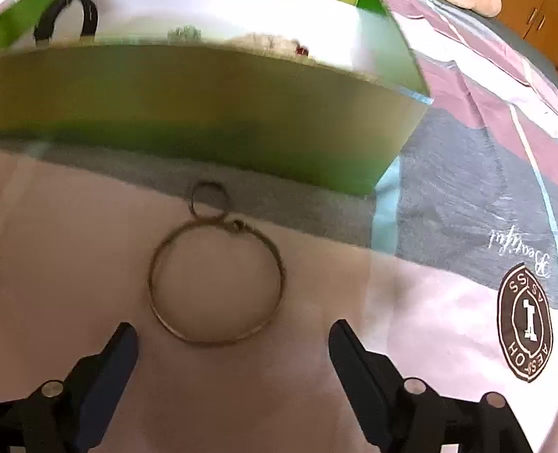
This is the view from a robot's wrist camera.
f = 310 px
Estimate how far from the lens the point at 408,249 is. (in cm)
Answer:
~15.8 centimetres
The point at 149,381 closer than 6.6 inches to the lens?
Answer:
yes
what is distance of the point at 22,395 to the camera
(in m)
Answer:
~0.085 metres
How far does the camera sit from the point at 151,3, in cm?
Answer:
~23.5 centimetres
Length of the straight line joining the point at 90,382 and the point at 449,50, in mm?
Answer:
~498 millimetres
